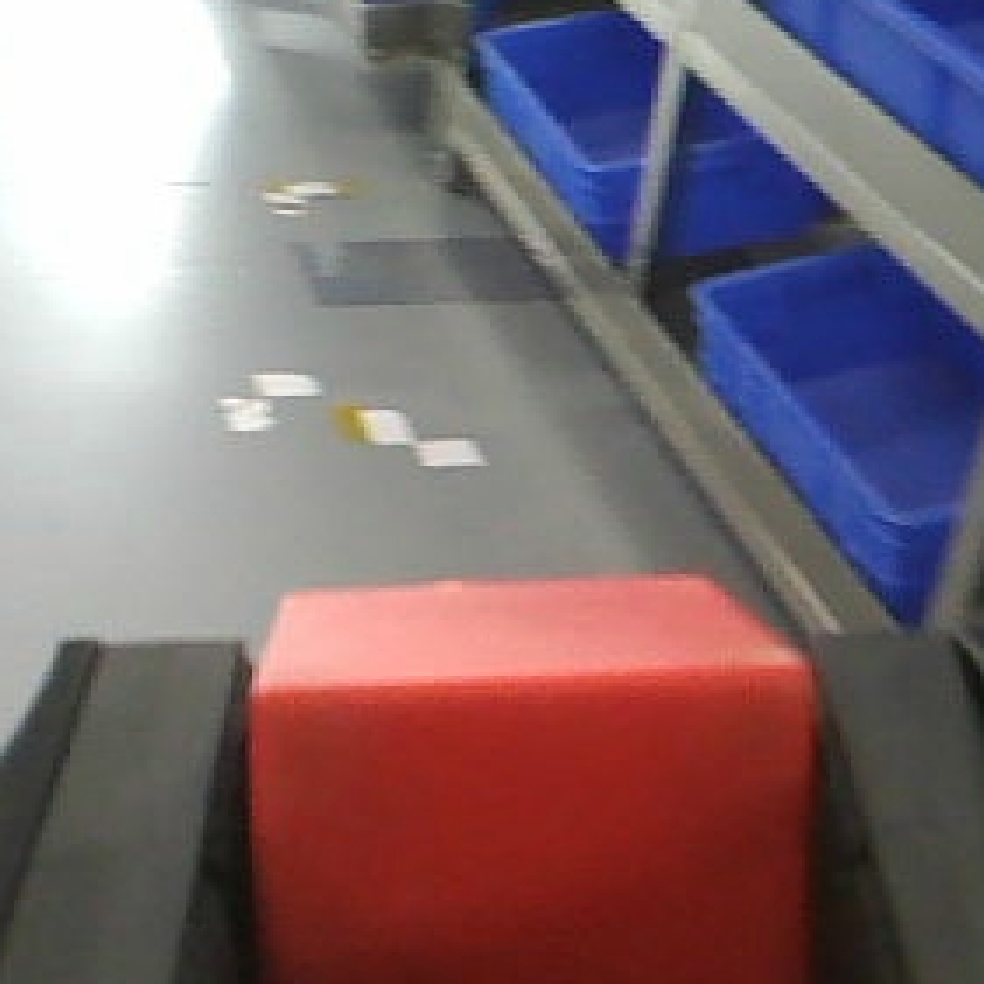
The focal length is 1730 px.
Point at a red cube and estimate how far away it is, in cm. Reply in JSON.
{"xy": [537, 793], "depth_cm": 10.1}
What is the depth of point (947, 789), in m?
0.10
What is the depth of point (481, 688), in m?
0.10
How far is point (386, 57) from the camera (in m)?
2.59
